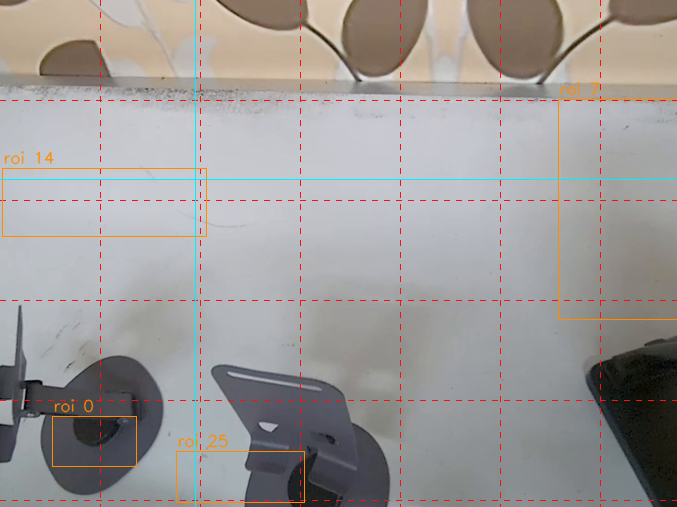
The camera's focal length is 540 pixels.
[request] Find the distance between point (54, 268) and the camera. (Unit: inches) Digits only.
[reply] 17.0
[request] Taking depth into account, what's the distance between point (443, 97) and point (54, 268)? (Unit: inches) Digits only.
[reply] 13.9
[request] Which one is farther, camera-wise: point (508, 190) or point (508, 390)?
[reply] point (508, 190)
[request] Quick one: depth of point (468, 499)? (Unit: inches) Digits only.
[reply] 11.8
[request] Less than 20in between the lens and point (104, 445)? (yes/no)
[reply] yes
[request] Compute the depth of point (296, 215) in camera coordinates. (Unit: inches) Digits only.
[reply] 16.6
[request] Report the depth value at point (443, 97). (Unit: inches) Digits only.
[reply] 18.5
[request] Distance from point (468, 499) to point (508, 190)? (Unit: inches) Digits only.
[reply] 8.2
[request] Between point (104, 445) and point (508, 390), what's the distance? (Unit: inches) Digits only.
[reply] 10.2
